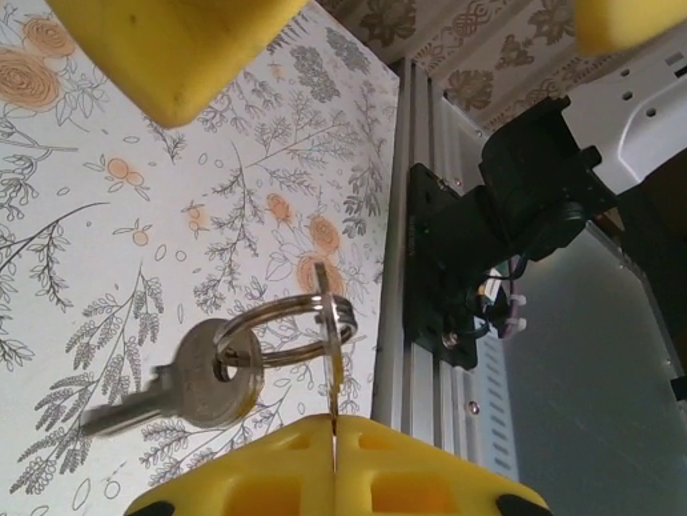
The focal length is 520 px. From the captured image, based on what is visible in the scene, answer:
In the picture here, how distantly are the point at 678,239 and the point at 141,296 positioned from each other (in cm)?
578.2

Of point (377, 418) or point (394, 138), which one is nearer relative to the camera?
point (377, 418)

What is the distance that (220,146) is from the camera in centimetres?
33.3

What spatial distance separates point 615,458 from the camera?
0.500m

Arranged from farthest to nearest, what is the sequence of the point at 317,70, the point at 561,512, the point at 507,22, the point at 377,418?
the point at 507,22 → the point at 317,70 → the point at 561,512 → the point at 377,418

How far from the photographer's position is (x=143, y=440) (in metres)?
0.213

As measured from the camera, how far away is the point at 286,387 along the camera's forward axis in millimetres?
278

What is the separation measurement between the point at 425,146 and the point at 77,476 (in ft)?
1.479

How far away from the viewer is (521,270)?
47.4 centimetres

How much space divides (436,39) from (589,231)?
393 mm

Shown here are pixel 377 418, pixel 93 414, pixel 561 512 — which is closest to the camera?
pixel 93 414

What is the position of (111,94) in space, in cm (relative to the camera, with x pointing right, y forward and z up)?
(-13.4, 29.1, 9.4)

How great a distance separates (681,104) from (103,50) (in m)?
0.336

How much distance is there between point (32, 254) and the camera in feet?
0.715

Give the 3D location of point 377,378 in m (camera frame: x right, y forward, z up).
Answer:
(0.021, 0.332, -0.076)

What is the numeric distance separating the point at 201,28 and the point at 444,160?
1.682 ft

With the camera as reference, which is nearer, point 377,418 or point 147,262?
point 147,262

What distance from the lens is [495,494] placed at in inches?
2.56

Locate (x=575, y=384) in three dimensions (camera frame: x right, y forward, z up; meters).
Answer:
(0.228, 0.517, -0.124)

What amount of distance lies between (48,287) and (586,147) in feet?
1.019

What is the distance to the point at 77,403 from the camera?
20.3 cm

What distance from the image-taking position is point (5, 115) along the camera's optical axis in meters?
0.240

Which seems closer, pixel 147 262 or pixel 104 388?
pixel 104 388
